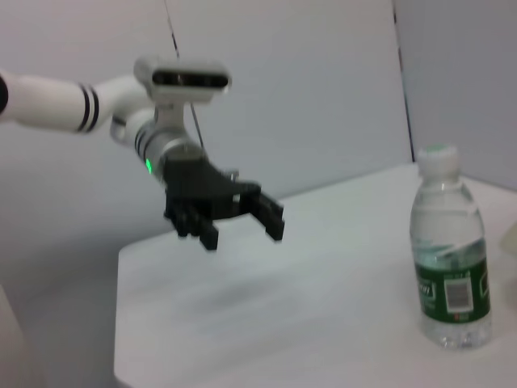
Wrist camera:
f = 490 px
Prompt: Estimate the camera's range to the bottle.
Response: roughly 40 centimeters

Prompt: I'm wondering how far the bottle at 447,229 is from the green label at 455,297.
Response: roughly 6 centimeters

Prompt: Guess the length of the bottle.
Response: roughly 18 centimeters

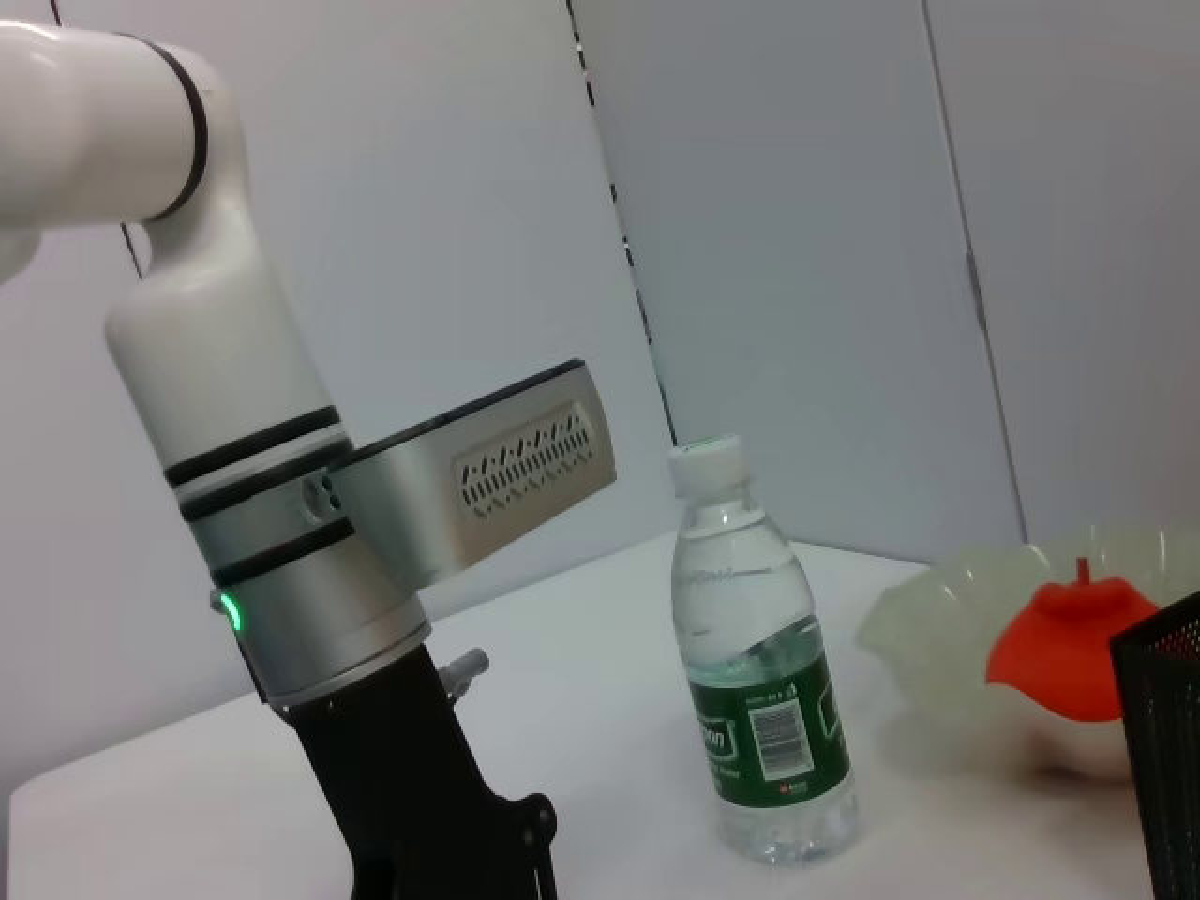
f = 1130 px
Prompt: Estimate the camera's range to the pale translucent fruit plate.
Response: roughly 59 centimeters

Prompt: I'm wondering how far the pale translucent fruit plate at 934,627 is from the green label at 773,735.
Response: roughly 17 centimeters

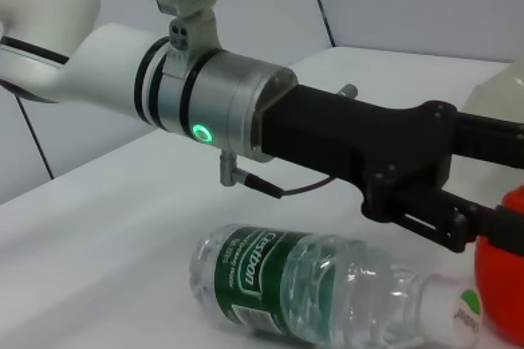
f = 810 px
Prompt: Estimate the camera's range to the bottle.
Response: roughly 42 centimeters

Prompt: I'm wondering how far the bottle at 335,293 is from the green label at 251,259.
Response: roughly 6 centimeters

